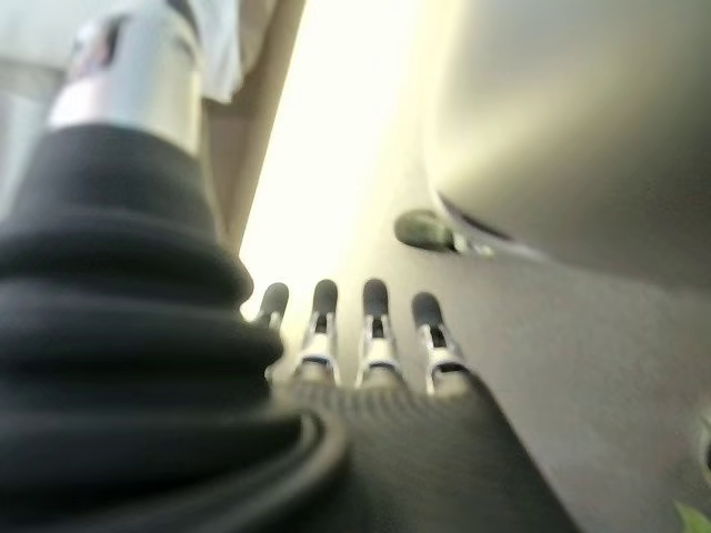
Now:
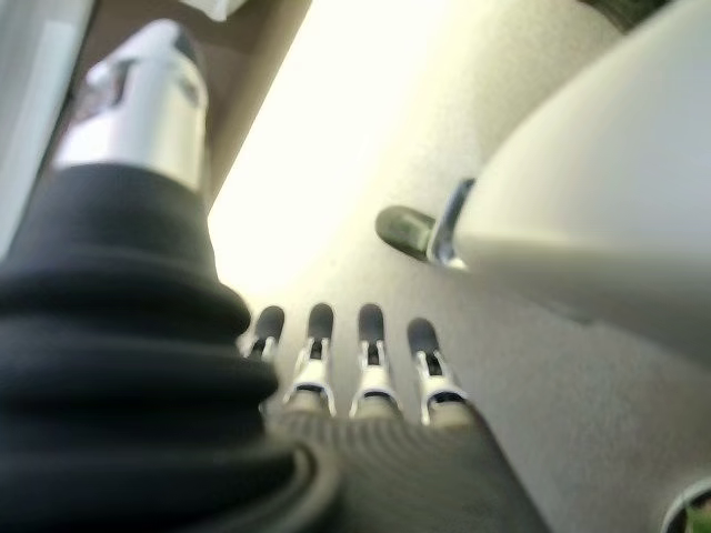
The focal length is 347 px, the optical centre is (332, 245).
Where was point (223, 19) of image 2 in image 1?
[229, 102]
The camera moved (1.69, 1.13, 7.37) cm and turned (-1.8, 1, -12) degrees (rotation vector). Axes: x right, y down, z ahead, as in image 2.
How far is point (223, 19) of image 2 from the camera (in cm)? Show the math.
In image 1: (229, 102)
Lens distortion: too large to triangulate
Depth by eye ≈ 35.9 cm
